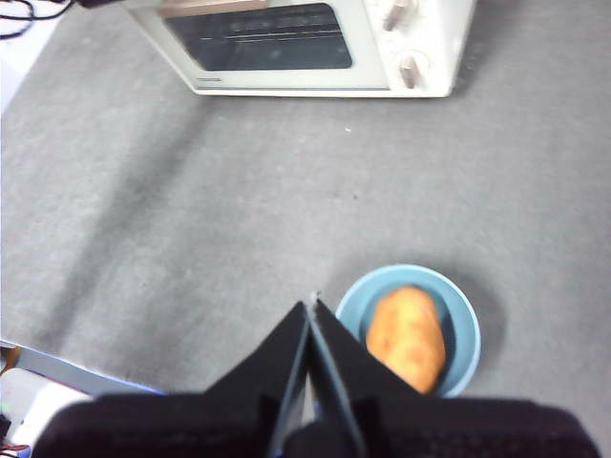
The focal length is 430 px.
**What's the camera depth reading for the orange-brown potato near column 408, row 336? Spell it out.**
Three hundred fifty-one millimetres

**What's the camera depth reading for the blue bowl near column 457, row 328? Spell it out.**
Three hundred seventy-one millimetres

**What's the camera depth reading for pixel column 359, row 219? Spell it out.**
Four hundred seventy-eight millimetres

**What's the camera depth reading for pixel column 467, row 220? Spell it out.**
Four hundred thirty-five millimetres

